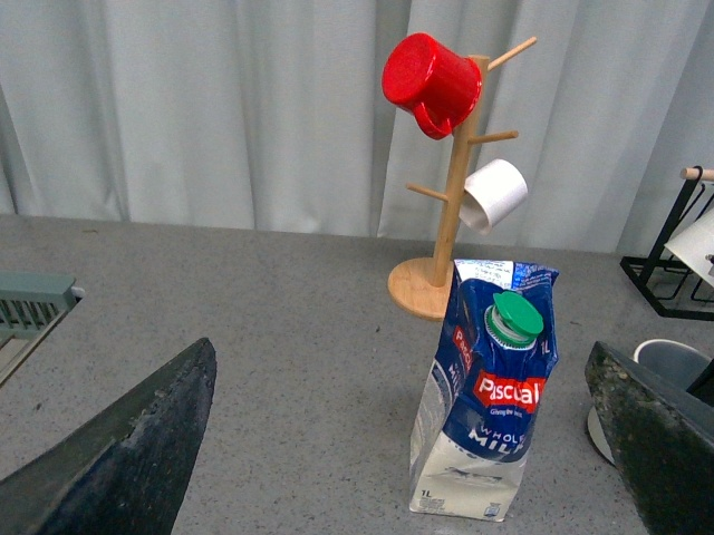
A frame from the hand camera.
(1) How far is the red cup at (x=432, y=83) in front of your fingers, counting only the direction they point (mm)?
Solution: Roughly 342 millimetres
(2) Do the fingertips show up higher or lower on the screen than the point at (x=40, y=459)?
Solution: Higher
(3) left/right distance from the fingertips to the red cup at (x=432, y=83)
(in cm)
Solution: Right: 5.7 centimetres
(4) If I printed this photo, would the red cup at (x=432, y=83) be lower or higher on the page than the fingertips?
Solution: Higher
